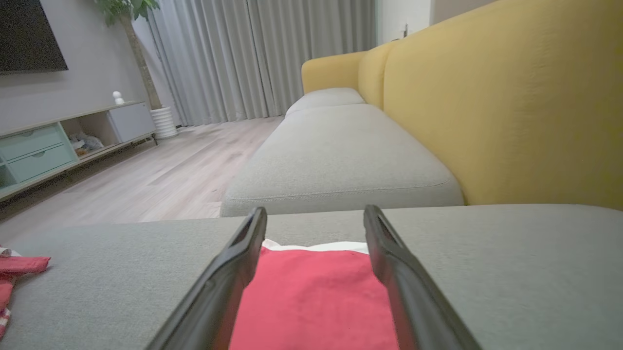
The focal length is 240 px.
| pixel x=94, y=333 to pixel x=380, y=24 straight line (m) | 3.34 |
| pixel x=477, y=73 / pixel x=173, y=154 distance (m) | 2.44 |
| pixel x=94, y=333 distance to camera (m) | 0.21 |
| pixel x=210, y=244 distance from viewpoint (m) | 0.32 |
